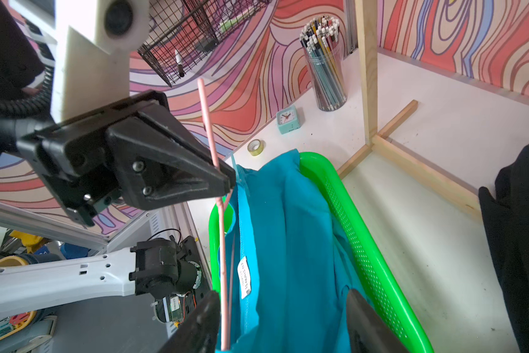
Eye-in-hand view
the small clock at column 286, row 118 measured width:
6 cm
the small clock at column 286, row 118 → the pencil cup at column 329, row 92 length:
13 cm
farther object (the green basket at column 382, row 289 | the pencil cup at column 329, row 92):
the pencil cup
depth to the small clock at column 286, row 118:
58 cm
